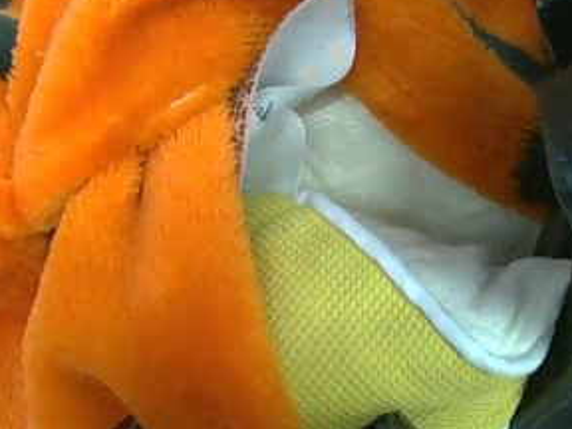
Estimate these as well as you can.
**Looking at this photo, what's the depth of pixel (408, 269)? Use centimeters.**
Close to 12.9 centimeters.

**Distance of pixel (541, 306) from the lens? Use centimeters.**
About 12.7 centimeters from the camera.

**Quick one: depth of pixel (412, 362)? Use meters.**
The camera is 0.125 meters from pixel (412, 362).

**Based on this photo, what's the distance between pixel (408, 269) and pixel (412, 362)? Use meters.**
About 0.016 meters.

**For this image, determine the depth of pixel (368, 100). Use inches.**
Close to 6.2 inches.

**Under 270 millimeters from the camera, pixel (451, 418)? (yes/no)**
yes

